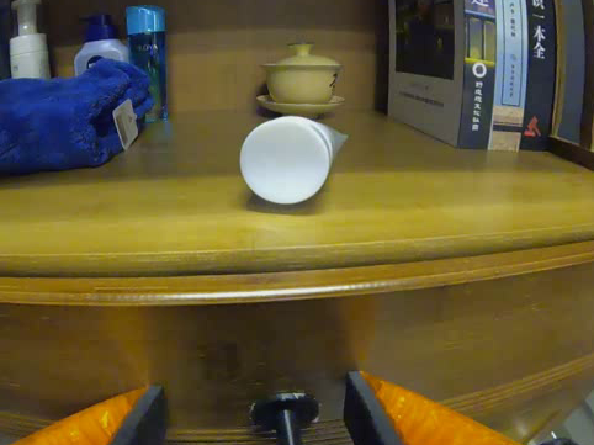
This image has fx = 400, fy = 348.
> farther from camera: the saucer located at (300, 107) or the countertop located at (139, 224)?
saucer
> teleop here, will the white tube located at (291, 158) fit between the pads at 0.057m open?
yes
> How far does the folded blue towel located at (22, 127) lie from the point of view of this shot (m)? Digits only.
0.217
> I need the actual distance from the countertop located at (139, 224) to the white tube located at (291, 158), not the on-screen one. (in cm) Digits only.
6.7
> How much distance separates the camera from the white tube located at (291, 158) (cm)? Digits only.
15.5
